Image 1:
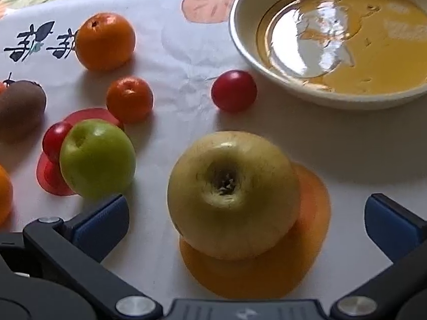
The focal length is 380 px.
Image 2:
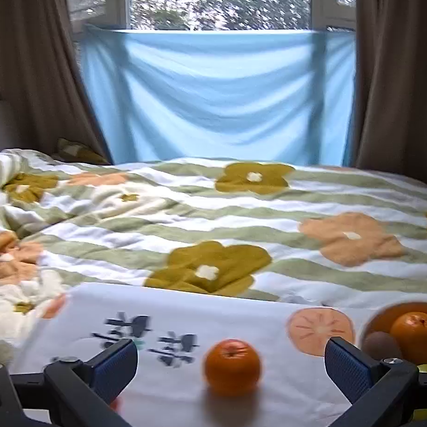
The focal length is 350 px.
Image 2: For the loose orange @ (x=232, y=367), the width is 5.7 cm.
